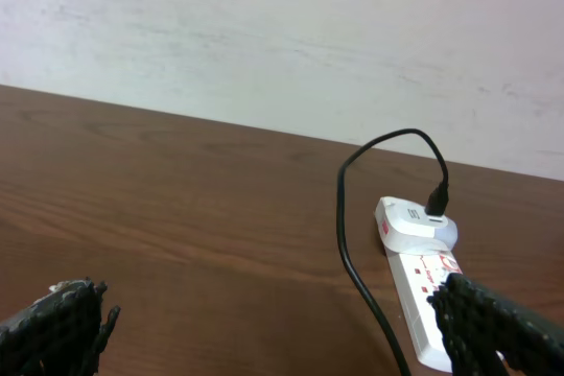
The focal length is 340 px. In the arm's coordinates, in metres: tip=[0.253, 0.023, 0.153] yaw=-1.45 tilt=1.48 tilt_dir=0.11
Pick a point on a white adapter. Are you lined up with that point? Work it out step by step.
White adapter: at (419, 235)
Spot straight below the gripper: below the picture
Gap right in the picture: about 0.164 m
Gap up in the picture: about 0.195 m
Picture right, in the arm's axes = (cos(yaw), sin(yaw)) = (cos(-1.45), sin(-1.45)) = (0.121, -0.993)
Picture up, in the arm's axes = (-sin(yaw), cos(yaw)) = (0.993, 0.121)
Move = gap right * picture right + gap up * picture up = 0.164 * (0.121, -0.993) + 0.195 * (0.993, 0.121) = (0.213, -0.139) m
Target = tip + move = (0.253, 0.023) + (0.213, -0.139) = (0.466, -0.116) m
Length of the move = sqrt(0.213^2 + (-0.139)^2) = 0.254 m
Lined up (within 0.02 m)? 0.254 >= 0.02, so no
